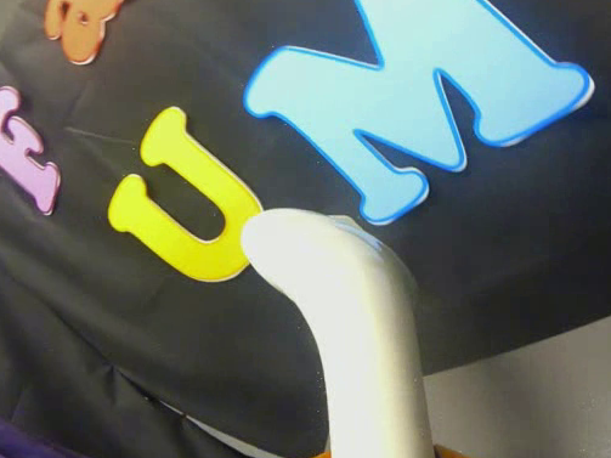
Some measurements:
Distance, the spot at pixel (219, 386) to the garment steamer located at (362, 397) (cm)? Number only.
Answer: 84.2
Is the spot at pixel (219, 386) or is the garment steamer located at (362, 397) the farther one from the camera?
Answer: spot at pixel (219, 386)
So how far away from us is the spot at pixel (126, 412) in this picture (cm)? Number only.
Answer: 92.7
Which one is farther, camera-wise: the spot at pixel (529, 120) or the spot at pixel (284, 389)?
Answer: spot at pixel (284, 389)
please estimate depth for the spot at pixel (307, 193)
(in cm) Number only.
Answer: 57.6
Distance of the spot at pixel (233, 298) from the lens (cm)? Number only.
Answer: 74.6
